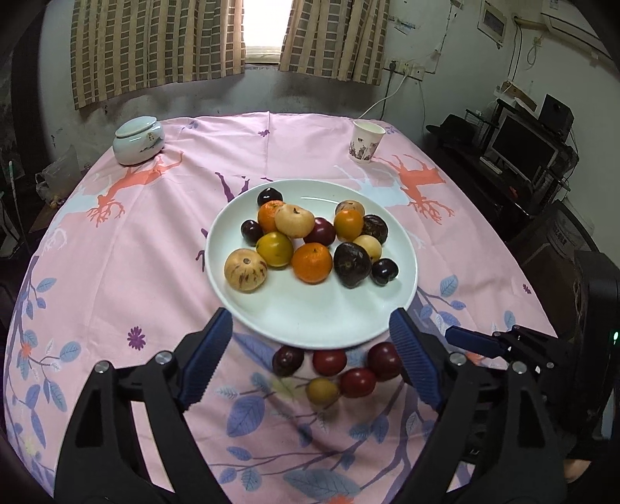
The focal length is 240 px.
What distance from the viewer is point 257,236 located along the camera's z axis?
11.15 inches

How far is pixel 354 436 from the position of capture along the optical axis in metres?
0.163

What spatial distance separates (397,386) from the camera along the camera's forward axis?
202 mm

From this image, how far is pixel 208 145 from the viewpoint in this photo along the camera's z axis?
18.52 inches

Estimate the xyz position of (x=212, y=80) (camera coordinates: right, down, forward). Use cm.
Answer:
(-45.0, -76.3, 83.6)

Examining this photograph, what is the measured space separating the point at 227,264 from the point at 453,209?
1.388ft

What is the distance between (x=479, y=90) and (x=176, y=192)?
5.556ft

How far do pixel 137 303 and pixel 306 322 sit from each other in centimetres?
19.8

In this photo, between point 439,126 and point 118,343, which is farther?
point 439,126

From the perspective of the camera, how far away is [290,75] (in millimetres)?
904

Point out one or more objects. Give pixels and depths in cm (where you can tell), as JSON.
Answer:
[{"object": "lidded white ceramic jar", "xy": [138, 141], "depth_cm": 37.9}, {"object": "paper cup", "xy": [366, 141], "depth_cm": 45.1}, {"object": "small yellow fruit", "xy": [322, 391], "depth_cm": 17.9}, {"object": "monitor", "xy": [524, 149]}, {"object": "white plate", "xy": [310, 318], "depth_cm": 24.0}]

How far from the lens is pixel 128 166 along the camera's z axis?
0.406 m

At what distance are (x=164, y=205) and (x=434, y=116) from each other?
145.2cm

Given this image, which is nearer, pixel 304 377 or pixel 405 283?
pixel 304 377

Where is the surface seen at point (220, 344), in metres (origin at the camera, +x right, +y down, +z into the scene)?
(-0.042, 0.046, 0.098)

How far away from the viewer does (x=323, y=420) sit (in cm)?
17.3

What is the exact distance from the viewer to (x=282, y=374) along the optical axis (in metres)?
0.191

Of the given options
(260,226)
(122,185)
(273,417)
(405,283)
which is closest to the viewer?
(273,417)
